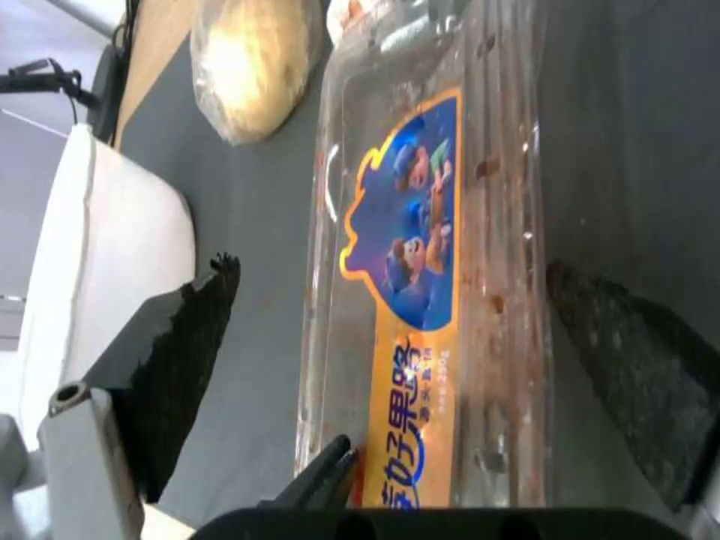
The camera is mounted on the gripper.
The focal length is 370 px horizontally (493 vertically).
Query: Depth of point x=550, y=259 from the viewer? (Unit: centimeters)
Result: 13.0cm
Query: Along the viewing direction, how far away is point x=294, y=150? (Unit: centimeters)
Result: 24.0cm
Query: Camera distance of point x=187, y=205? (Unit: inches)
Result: 13.6in
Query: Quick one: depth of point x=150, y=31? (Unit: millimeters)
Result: 553mm
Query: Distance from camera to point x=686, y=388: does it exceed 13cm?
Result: No
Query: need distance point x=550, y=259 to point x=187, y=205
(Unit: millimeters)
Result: 321mm
